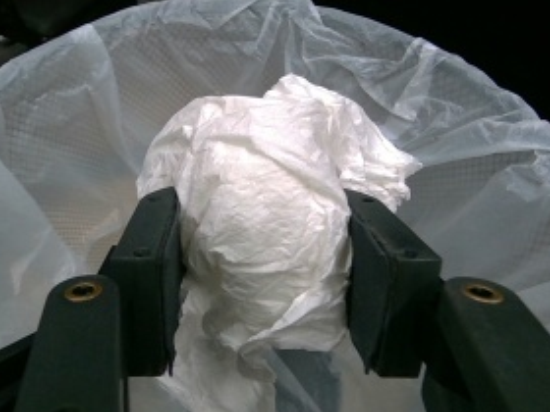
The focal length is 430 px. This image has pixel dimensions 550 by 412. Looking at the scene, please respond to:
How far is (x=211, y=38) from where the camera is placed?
21.1 centimetres

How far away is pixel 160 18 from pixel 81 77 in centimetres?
4.8

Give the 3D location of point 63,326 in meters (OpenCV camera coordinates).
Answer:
(-0.031, 0.018, 0.059)

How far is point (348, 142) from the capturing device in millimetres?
119

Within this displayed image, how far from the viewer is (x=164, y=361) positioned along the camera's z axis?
7.8 cm

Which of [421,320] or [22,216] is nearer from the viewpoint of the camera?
[421,320]

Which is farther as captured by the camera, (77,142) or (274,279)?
(77,142)

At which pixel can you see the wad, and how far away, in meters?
[268,232], 0.088 meters

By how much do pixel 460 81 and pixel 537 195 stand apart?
6.0 centimetres

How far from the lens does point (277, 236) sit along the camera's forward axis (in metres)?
0.09

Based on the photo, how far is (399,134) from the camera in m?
0.21

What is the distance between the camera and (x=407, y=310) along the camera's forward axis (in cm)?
7.9

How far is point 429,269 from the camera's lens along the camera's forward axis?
0.08 metres

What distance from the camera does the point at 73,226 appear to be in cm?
22.3

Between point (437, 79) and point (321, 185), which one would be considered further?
point (437, 79)

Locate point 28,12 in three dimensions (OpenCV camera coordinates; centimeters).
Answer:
(-60.6, -47.8, 96.7)

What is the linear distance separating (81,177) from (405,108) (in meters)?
0.17
